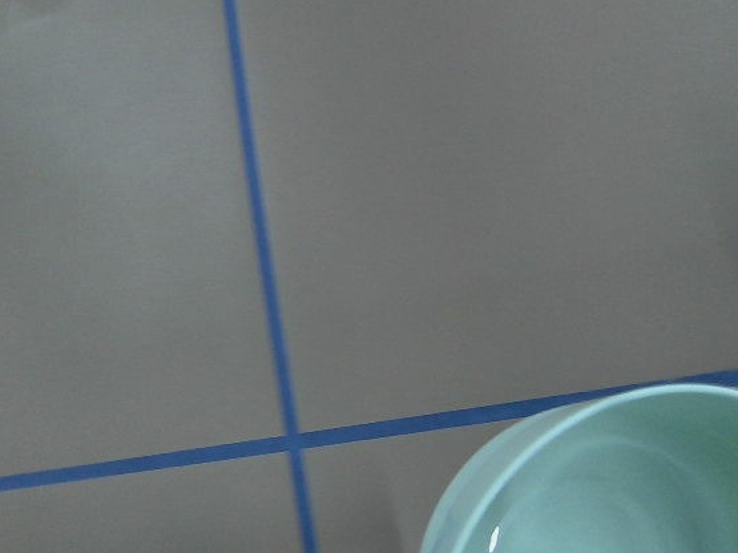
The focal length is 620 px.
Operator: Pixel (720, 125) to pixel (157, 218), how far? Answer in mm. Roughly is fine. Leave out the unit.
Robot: 373
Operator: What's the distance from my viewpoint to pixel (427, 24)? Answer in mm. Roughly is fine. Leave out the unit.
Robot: 428
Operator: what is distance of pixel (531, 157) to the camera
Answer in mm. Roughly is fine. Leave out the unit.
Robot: 394
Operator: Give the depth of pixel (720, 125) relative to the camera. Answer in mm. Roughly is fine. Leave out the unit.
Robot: 372
